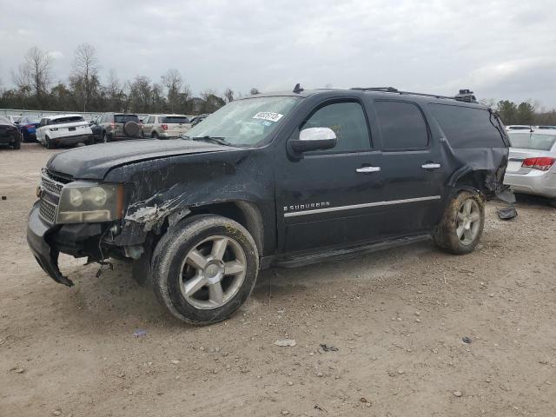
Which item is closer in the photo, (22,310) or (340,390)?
(340,390)

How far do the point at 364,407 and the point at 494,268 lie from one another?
313 cm

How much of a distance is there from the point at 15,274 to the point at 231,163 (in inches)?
103

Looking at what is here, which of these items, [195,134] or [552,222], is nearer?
[195,134]

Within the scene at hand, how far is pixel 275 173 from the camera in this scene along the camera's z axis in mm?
3648

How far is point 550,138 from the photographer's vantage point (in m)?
8.80

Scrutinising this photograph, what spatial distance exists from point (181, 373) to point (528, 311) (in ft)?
9.57

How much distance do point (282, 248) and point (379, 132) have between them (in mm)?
1500

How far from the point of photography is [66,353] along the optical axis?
3.06 m

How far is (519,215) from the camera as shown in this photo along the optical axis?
25.9ft

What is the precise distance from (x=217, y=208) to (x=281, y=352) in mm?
1207

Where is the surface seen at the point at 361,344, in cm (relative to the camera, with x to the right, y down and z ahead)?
(59, 96, 325)

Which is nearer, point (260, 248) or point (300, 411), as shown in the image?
point (300, 411)

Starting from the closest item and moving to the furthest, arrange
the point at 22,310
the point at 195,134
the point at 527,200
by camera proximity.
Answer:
the point at 22,310, the point at 195,134, the point at 527,200

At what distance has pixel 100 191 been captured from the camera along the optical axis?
307 cm

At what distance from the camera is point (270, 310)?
3.76m

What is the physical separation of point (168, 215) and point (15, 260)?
2.68 metres

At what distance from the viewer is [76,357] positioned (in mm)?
3010

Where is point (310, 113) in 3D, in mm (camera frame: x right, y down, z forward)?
(280, -818, 3951)

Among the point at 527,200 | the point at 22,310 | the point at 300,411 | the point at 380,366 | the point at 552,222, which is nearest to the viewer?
the point at 300,411

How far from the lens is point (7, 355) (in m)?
3.02

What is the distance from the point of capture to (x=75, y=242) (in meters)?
3.10

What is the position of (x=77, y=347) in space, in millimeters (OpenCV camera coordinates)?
(-1368, 947, 3141)
